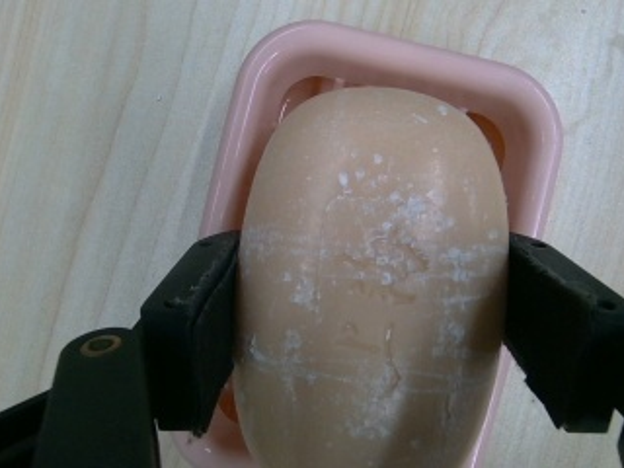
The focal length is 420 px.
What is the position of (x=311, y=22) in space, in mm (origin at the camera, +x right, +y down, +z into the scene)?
(0, -57, 113)

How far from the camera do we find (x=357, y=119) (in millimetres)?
80

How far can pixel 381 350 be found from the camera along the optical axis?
0.075m

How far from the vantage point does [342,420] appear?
7.5 cm

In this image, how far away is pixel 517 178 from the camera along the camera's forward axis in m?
0.114

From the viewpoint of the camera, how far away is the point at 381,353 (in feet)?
0.246

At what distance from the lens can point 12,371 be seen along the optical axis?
150 mm

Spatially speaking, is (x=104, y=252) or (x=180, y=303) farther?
(x=104, y=252)

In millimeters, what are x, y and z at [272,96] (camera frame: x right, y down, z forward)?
(-11, -38, 117)

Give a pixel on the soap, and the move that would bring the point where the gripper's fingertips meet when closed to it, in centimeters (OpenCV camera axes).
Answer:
[373,283], offset (-0.3, 0.1, -3.8)

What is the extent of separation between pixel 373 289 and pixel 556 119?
7.3 cm

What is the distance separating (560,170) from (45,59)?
0.175m

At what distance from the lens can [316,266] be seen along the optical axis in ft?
0.249

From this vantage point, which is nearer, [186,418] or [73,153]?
[186,418]

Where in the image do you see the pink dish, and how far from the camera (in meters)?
(541,127), 0.108 meters

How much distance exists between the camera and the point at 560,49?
5.30 inches

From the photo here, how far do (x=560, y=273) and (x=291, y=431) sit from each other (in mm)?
57

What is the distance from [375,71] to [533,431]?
0.419 ft
